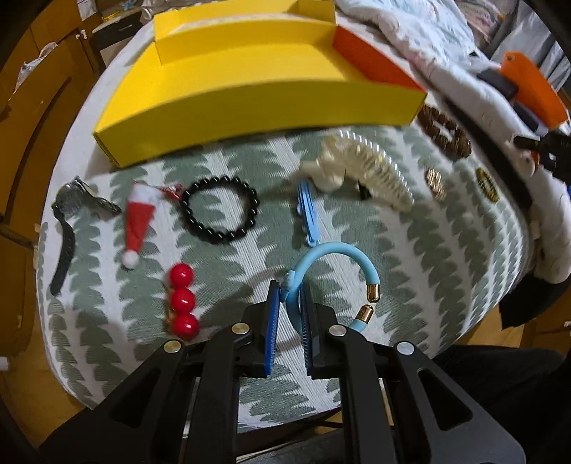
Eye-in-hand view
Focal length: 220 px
Question: Where in the image do you see a yellow organizer box, and how far from the camera (in cm)?
Answer: (x=250, y=104), 15.4 centimetres

Question: Give the pixel coordinates of the red bead clip.
Answer: (x=183, y=302)

Question: Tell me how far into the scene point (x=176, y=228) sits, measured from the camera. Measure in cm. Just the number.
Answer: 16.4

Question: Along the viewing direction, how far away is point (x=323, y=110) in cm? Just the number.
Answer: 17.5

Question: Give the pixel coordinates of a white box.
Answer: not in frame

Question: what depth is the Santa hat clip at
Measure in cm. Just the number.
Answer: 14.5

Question: How far is the pearl comb near (x=364, y=171) away from point (x=221, y=64) in cm? Just the number.
Answer: 26.5

